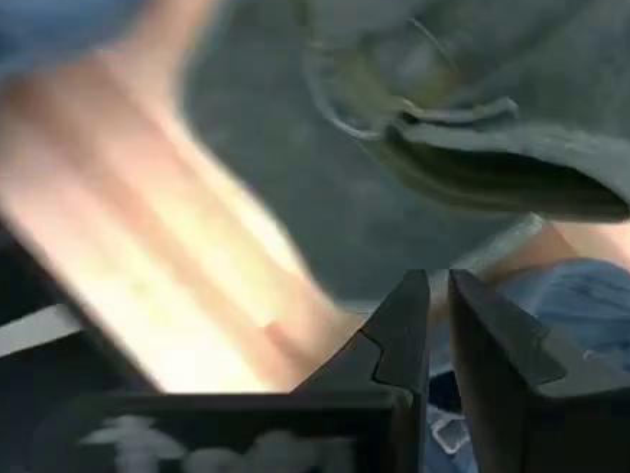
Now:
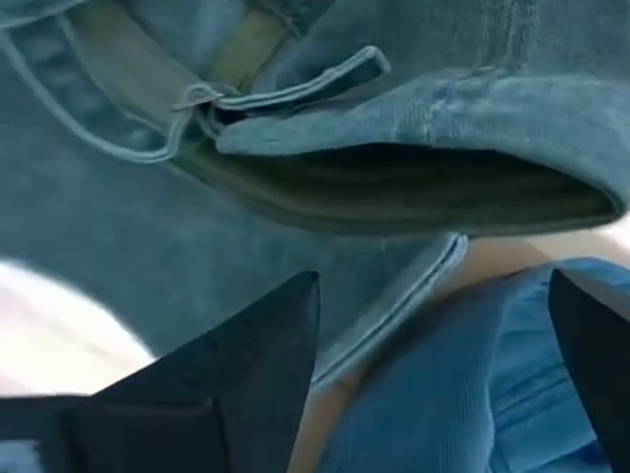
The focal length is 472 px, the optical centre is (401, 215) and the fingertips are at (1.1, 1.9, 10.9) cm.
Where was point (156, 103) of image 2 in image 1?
[368, 106]
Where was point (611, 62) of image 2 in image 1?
out of view
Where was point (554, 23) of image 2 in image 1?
[622, 111]
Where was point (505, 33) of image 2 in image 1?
[591, 110]
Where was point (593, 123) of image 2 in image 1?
out of view
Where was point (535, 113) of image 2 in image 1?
[597, 155]
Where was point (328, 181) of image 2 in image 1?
[459, 174]
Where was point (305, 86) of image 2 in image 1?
[466, 114]
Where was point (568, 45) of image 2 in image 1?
[626, 125]
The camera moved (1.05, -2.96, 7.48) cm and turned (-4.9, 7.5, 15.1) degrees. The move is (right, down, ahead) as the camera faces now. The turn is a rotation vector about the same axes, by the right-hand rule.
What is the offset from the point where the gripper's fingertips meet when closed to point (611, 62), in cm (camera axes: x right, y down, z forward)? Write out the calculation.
In image 1: out of view, so can't triangulate
Depth by eye ≈ 11.5 cm
Right of the camera = (x − centre x) × depth / focal length = (611 − 401) × 11.5 / 472 = 5.1 cm
Down from the camera = (y − centre y) × depth / focal length = (62 − 215) × 11.5 / 472 = -3.7 cm
From the fingertips = (right, down, depth) − fingertips = (5.1, -3.7, 11.5) − (1.1, 1.9, 10.9) = (4.0, -5.6, 0.6) cm
Between the fingers? no
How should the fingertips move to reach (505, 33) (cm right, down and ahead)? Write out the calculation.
In image 1: (591, 110)
Lens distortion: small, but the point shifts too little to triangulate reliably
Depth by eye ≈ 12.0 cm
Right of the camera = (x − centre x) × depth / focal length = (505 − 401) × 12.0 / 472 = 2.6 cm
Down from the camera = (y − centre y) × depth / focal length = (33 − 215) × 12.0 / 472 = -4.6 cm
From the fingertips = (right, down, depth) − fingertips = (2.6, -4.6, 12.0) − (1.1, 1.9, 10.9) = (1.5, -6.5, 1.1) cm
Between the fingers? no
